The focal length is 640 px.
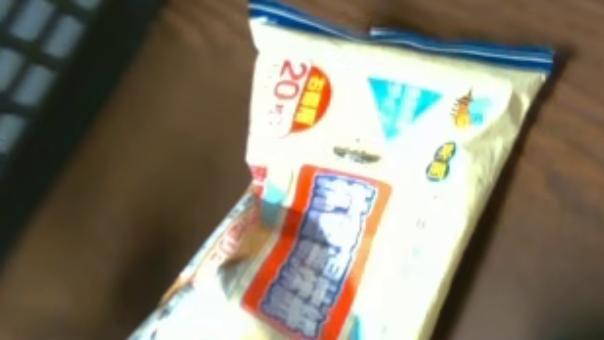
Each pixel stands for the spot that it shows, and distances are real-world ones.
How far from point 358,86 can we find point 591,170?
102 millimetres

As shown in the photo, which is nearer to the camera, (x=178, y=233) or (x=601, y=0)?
(x=601, y=0)

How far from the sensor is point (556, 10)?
0.285 m

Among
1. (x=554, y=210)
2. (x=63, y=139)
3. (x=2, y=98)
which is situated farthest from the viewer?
(x=63, y=139)

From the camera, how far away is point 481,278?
0.850ft

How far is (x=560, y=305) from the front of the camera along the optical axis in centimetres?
23.6

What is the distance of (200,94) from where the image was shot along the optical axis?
0.409 m

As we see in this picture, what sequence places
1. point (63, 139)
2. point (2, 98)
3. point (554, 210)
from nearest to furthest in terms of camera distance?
1. point (554, 210)
2. point (2, 98)
3. point (63, 139)

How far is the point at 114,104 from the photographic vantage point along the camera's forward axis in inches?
18.00

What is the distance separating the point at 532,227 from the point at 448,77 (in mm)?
72

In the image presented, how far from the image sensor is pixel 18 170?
44.0cm

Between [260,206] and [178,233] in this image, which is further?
[178,233]

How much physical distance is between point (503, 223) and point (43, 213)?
0.331 metres

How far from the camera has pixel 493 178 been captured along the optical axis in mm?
261

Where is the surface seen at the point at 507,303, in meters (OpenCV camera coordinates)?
(0.084, 0.055, 0.248)

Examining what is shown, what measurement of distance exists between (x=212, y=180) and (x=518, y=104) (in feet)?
0.607

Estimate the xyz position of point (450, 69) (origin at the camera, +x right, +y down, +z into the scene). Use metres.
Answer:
(0.063, -0.042, 0.266)

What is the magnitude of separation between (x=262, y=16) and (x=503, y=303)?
16.3 centimetres

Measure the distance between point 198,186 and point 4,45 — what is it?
0.138m

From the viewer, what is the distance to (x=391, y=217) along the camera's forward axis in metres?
0.265

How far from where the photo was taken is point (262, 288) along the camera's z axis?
0.254 meters

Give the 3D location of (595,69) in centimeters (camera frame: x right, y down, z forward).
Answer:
(12.5, -4.3, 26.3)

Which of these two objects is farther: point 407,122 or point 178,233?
point 178,233
